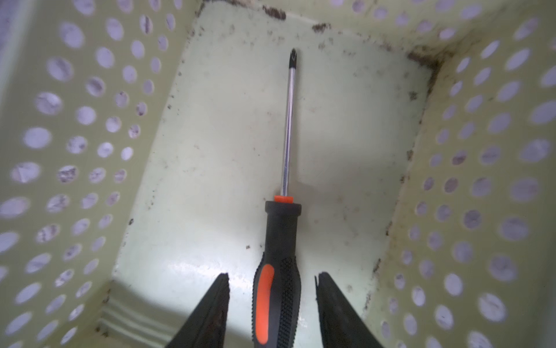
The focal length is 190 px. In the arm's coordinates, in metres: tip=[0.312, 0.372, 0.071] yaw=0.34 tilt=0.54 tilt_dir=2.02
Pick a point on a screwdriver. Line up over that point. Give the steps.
Screwdriver: at (278, 241)
Going straight down, the gripper lands at: (278, 263)
Gap right in the image ≈ 0.000 m
Gap up in the image ≈ 0.012 m
Image right, in the arm's axes = (cos(yaw), sin(yaw)) = (cos(0.34), sin(0.34)) = (0.943, 0.333)
Image up, in the arm's axes = (-sin(yaw), cos(yaw)) = (-0.333, 0.943)
Move = gap right × image right + gap up × image up = 0.000 × (0.943, 0.333) + 0.012 × (-0.333, 0.943) = (-0.004, 0.011) m
Target = tip + move = (0.312, 0.372) + (-0.004, 0.011) = (0.308, 0.383) m
Length of the move = √((-0.004)² + 0.011²) = 0.012 m
Lined up to begin with (within 0.02 m)? 0.012 < 0.02, so yes
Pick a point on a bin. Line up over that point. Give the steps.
Bin: at (90, 126)
Going straight down, the gripper lands at: (278, 263)
Gap right in the image ≈ -0.099 m
Gap up in the image ≈ 0.073 m
Image right, in the arm's axes = (cos(yaw), sin(yaw)) = (cos(0.34), sin(0.34)) = (0.943, 0.333)
Image up, in the arm's axes = (-sin(yaw), cos(yaw)) = (-0.333, 0.943)
Move = gap right × image right + gap up × image up = -0.099 × (0.943, 0.333) + 0.073 × (-0.333, 0.943) = (-0.118, 0.036) m
Target = tip + move = (0.312, 0.372) + (-0.118, 0.036) = (0.194, 0.408) m
Length of the move = √((-0.118)² + 0.036²) = 0.123 m
Lined up to begin with (within 0.02 m)? 0.123 ≥ 0.02, so no
